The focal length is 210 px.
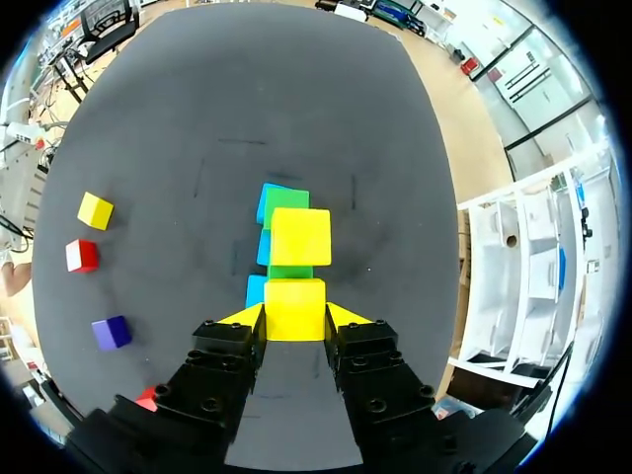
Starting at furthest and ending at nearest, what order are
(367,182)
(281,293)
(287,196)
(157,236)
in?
(367,182) → (157,236) → (287,196) → (281,293)

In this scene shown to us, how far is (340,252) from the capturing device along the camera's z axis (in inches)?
7.96

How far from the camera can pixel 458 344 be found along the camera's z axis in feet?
3.28

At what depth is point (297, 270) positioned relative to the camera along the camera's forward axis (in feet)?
0.37

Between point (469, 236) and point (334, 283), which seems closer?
point (334, 283)

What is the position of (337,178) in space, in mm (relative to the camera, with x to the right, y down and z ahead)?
(37, -55, 216)

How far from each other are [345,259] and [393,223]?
0.239 ft

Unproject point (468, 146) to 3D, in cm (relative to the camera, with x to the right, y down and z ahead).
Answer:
(154.1, -77.6, 136.4)

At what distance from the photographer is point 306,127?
8.64 inches

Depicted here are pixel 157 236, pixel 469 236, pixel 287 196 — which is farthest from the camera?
pixel 469 236

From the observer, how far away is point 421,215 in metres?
0.23

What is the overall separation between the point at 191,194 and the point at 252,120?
10.6 centimetres

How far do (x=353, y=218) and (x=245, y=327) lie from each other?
163 mm

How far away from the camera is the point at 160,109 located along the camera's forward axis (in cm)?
18.8

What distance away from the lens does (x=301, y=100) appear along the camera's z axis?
22.6 centimetres

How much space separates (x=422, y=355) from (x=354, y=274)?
158 mm

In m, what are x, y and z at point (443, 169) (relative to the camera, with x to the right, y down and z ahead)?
(0.217, -0.093, 0.257)

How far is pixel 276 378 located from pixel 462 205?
1.55 m

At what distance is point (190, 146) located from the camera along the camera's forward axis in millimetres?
189

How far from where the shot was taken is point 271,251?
106mm

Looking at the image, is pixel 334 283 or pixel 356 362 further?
pixel 334 283

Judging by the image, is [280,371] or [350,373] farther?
[280,371]

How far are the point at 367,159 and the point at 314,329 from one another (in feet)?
0.66
